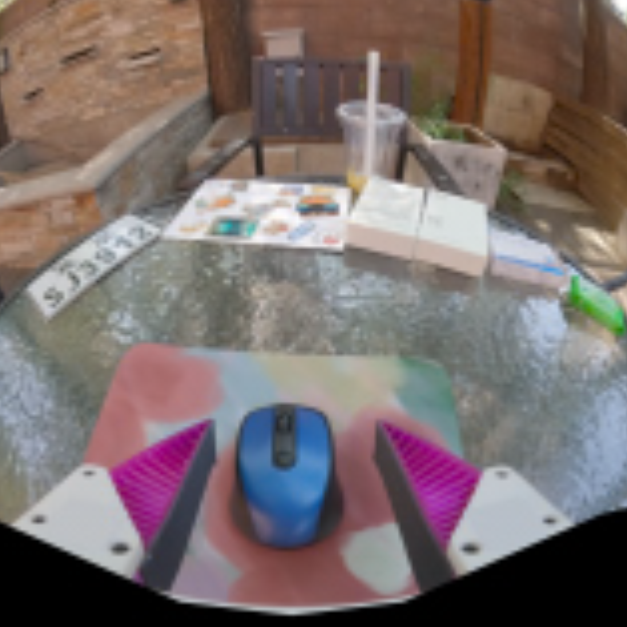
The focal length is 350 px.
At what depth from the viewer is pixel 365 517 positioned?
0.181 m

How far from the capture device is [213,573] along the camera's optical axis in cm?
15.2

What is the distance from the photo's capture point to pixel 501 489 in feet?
0.284

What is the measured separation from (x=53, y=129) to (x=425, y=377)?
411.7 centimetres

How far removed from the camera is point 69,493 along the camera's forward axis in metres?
0.074

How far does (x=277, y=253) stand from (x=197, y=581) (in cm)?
30.2

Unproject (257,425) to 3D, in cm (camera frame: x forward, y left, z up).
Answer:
(19.2, 3.1, -6.4)

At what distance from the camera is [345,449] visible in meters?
0.213

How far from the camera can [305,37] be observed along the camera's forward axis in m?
2.317

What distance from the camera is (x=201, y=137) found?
2442mm

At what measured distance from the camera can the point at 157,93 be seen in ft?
7.978

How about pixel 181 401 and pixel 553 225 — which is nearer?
pixel 181 401

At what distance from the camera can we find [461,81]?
1592 mm

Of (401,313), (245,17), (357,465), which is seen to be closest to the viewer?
(357,465)

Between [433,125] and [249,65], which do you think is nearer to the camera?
[433,125]

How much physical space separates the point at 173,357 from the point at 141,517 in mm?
194

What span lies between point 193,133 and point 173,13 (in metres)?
1.224

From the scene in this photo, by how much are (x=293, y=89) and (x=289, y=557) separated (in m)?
1.104

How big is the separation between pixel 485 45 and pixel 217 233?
6.809ft

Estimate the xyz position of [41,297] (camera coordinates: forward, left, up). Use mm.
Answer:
(302, 301, 14)

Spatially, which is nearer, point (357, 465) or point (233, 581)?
point (233, 581)

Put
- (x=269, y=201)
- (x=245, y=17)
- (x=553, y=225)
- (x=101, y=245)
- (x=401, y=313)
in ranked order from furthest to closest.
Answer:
(x=245, y=17) → (x=553, y=225) → (x=269, y=201) → (x=101, y=245) → (x=401, y=313)

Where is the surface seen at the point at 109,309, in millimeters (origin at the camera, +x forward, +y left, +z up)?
(294, 194, 2)
